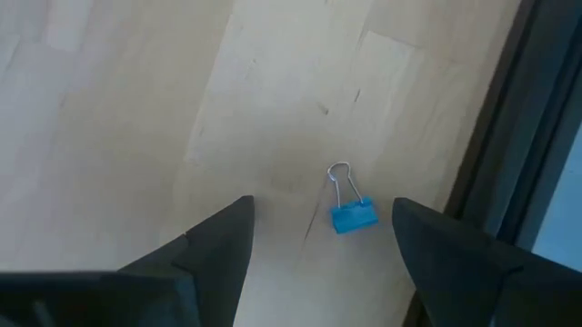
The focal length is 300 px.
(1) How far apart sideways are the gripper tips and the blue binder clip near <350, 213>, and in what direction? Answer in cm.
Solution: right by 1.1
